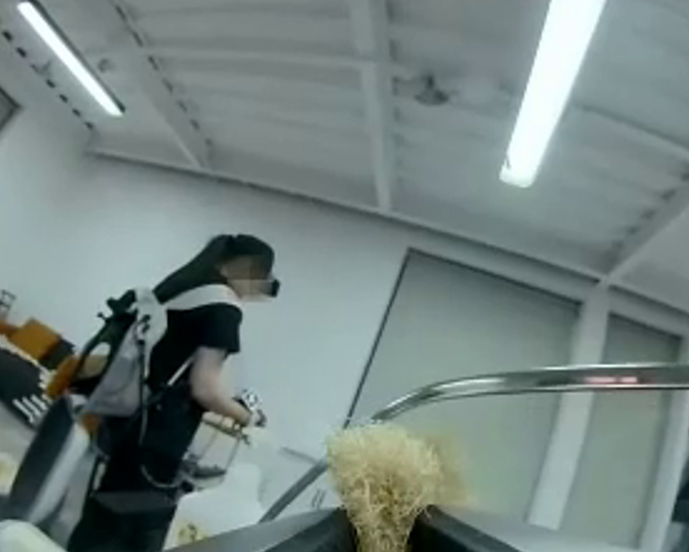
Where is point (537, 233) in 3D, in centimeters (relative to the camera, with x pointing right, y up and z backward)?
(160.9, 38.4, -294.3)

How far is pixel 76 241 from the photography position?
3687 millimetres

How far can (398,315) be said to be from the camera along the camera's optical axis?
3055mm

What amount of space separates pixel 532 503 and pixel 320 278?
2487 millimetres

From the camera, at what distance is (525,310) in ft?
9.665

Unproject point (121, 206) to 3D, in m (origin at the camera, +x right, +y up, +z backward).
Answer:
(-2.380, 0.780, -3.797)

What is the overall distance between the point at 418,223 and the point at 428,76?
1519 millimetres

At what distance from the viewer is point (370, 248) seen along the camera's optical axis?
10.782 ft

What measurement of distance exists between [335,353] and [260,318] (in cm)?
70.4

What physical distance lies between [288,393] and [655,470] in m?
3.051

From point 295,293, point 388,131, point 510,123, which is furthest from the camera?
point 295,293

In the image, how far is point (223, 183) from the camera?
374.9cm

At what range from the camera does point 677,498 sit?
2038 millimetres

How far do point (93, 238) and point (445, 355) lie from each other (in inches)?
144.93

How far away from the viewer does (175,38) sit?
241.4cm

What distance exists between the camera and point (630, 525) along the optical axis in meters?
2.069

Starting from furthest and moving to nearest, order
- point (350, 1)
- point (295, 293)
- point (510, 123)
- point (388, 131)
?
1. point (295, 293)
2. point (388, 131)
3. point (510, 123)
4. point (350, 1)

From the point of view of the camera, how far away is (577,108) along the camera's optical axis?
5.268 feet

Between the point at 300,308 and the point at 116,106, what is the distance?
7.445 feet

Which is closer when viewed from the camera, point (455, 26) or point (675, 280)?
point (455, 26)

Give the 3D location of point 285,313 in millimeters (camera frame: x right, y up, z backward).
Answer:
(-488, -306, -3119)

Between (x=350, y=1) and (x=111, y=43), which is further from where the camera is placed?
(x=111, y=43)
